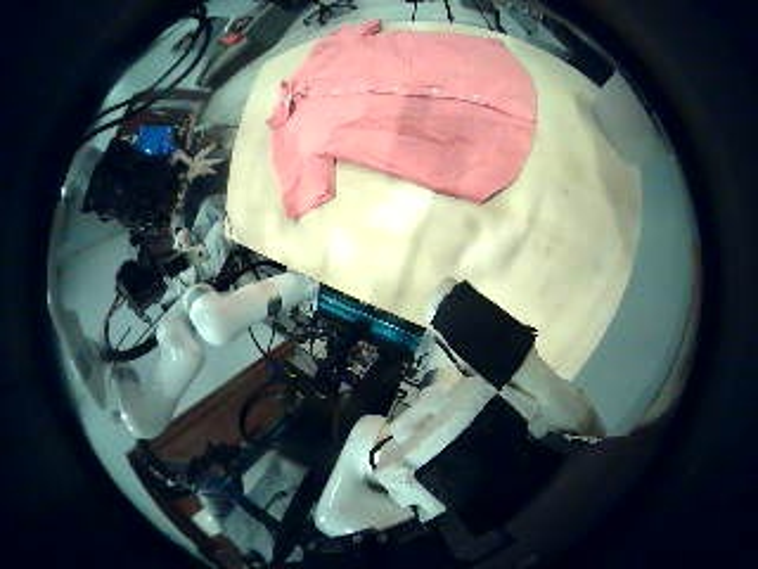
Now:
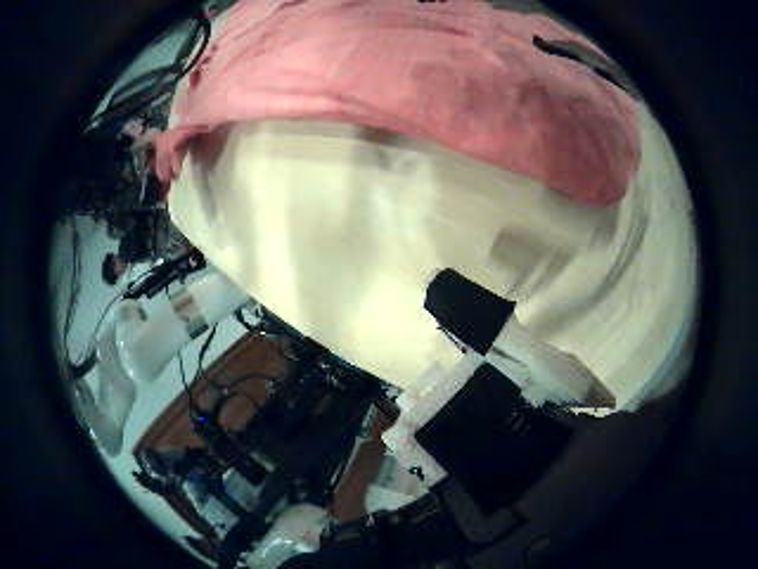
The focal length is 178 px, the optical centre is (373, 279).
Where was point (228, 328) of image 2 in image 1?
[243, 350]
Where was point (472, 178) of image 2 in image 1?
[450, 215]
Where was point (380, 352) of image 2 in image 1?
[417, 300]
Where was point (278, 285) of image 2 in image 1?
[356, 270]
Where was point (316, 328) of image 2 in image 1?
[378, 294]
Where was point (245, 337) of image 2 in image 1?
[260, 360]
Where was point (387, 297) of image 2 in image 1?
[422, 264]
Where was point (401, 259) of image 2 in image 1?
[427, 246]
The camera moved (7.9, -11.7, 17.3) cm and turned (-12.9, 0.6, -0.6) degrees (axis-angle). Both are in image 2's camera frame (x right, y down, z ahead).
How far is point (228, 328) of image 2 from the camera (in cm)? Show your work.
Same point in image 1: (243, 350)
Lens distortion: too large to triangulate
Depth by eye ≈ 134.5 cm
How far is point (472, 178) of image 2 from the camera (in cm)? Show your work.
Same point in image 1: (450, 215)
Lens distortion: too large to triangulate
Depth by eye ≈ 8.4 cm
